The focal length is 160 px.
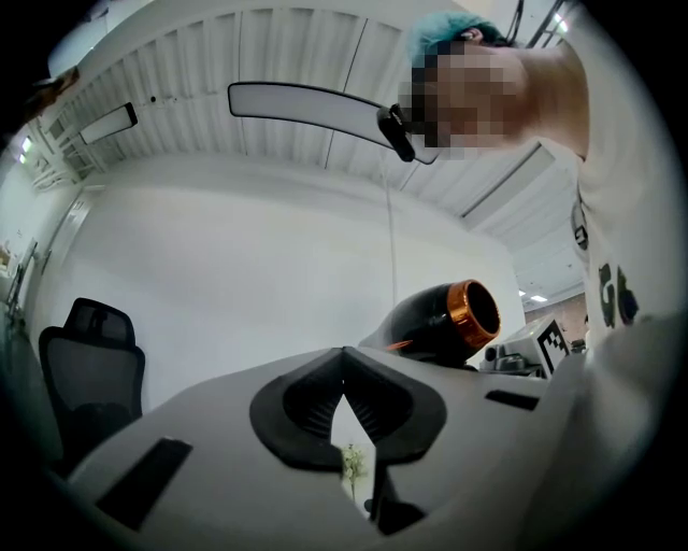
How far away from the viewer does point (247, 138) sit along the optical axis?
3.166 ft

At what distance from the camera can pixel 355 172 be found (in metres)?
1.253

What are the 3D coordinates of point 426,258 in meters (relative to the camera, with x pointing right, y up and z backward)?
(0.607, 0.104, -1.113)

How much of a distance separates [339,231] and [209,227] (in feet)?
2.651

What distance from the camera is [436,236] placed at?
4.104 ft

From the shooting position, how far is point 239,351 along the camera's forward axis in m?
0.624

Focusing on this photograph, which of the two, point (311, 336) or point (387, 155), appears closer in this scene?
point (311, 336)

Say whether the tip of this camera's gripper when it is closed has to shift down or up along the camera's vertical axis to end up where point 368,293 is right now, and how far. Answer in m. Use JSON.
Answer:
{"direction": "down", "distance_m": 0.060}

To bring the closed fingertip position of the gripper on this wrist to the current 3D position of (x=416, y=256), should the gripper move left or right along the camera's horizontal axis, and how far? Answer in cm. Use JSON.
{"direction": "right", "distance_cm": 51.2}

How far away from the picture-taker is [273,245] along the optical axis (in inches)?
33.84

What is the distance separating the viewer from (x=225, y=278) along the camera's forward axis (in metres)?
0.726

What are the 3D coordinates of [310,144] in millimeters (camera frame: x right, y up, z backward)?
(-256, 987, -1045)

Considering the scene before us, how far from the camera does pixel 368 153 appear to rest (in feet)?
3.546

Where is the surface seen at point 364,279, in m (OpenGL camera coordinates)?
(0.123, -0.036, -0.921)

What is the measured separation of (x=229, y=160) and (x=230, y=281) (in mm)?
1091

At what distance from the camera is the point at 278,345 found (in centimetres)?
68.1

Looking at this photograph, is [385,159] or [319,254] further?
[385,159]

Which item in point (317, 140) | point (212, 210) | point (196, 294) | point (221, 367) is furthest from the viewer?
point (317, 140)

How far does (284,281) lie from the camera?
0.803 m

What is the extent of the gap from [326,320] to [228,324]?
47.5 centimetres

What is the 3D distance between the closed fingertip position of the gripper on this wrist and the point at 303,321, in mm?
698

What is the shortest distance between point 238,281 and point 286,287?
0.834ft

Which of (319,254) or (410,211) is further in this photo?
(410,211)

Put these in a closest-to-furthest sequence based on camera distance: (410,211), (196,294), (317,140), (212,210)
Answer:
1. (196,294)
2. (212,210)
3. (317,140)
4. (410,211)

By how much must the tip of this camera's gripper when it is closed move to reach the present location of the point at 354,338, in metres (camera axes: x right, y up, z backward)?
(0.046, -0.276, -0.670)

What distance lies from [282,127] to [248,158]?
0.396 metres

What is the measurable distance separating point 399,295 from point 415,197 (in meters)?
1.020
